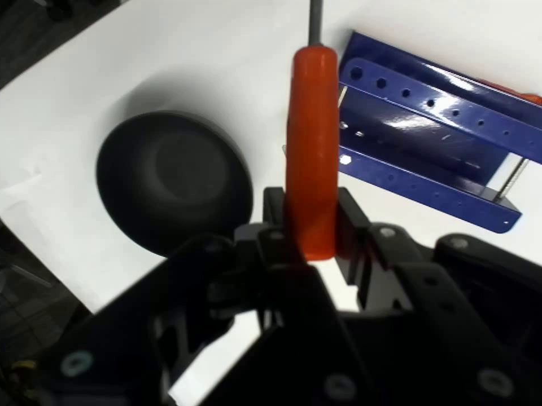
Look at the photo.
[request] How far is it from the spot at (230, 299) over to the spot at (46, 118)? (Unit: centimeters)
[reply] About 48.1cm apart.
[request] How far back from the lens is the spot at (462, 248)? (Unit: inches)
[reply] The spot at (462, 248) sits about 4.8in away.
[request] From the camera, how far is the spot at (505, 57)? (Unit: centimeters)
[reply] It's roughly 42.6cm from the lens.
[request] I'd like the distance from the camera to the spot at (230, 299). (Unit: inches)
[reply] Estimated at 4.7in.
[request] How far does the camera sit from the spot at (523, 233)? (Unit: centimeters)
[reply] I'd estimate 48.8cm.
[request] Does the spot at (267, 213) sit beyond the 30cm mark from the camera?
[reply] no
